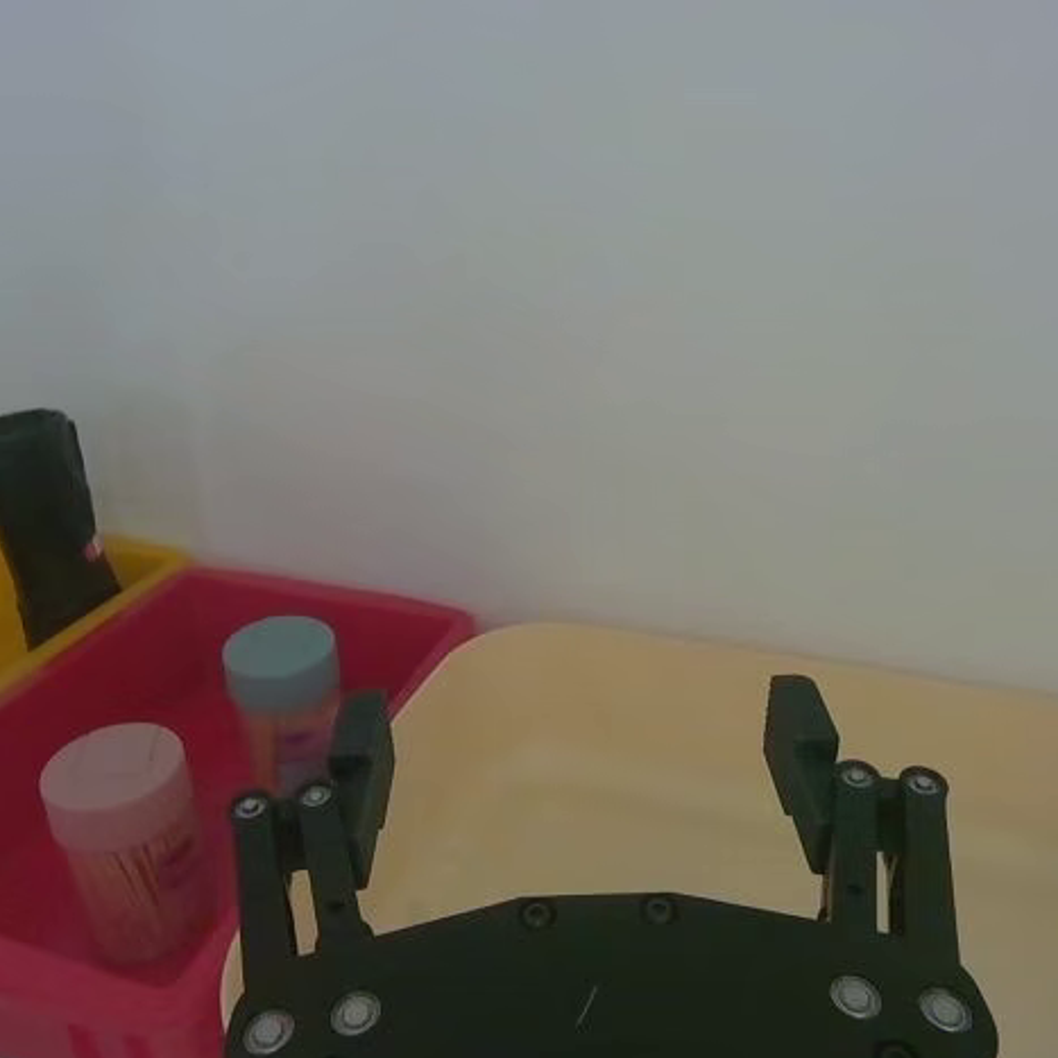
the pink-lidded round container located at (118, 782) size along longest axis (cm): 9.0
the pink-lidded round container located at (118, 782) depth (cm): 31.5
